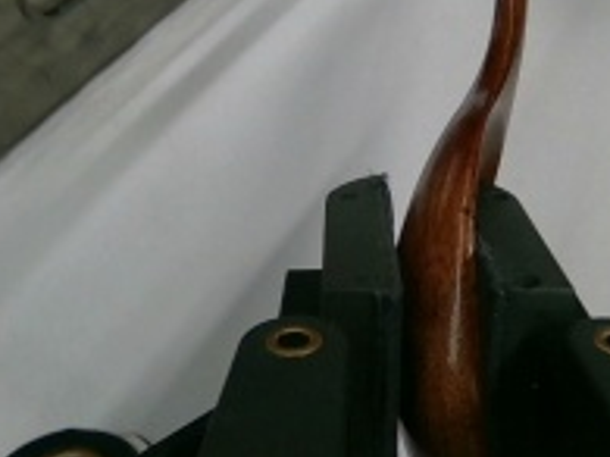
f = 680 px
what depth is the spot at (x=267, y=345) at
Report lengths in inches. Return JSON. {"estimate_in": 2.8}
what depth is the spot at (x=151, y=314) at
Report lengths in inches. Return JSON. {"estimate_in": 6.8}
what depth is the spot at (x=48, y=95) at
Report lengths in inches. Return JSON. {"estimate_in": 7.6}
